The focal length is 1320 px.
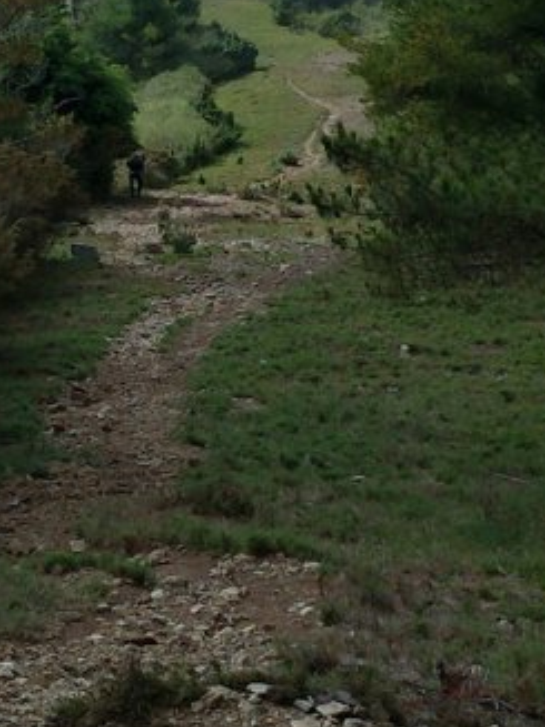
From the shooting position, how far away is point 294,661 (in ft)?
26.8

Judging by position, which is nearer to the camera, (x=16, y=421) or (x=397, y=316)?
(x=16, y=421)

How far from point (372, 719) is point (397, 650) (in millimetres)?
1067

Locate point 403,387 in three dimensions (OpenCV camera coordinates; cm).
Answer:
(174, 32, 1780)

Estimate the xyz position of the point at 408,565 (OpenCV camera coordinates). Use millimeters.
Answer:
(1071, 1593, 10724)

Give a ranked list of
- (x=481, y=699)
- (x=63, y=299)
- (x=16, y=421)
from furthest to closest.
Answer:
(x=63, y=299) → (x=16, y=421) → (x=481, y=699)

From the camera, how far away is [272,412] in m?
16.5

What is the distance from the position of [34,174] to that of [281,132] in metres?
22.9

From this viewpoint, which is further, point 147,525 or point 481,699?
point 147,525

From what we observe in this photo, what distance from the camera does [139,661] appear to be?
329 inches

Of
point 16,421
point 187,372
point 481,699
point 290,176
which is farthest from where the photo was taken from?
point 290,176

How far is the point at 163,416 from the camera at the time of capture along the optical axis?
16.7 meters

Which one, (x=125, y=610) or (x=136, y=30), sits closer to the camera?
(x=125, y=610)

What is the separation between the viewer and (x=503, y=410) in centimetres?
1657

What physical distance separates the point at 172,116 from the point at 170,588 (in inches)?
1365

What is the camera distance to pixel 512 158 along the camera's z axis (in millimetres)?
11322

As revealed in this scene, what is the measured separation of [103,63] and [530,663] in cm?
2873

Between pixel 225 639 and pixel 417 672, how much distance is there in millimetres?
1506

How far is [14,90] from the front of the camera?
98.4 ft

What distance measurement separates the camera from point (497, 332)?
66.7 feet

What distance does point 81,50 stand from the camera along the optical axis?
34697 mm

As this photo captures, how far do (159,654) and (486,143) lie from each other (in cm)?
603

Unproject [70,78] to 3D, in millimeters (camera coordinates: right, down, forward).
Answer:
(-5161, -7247, 33163)
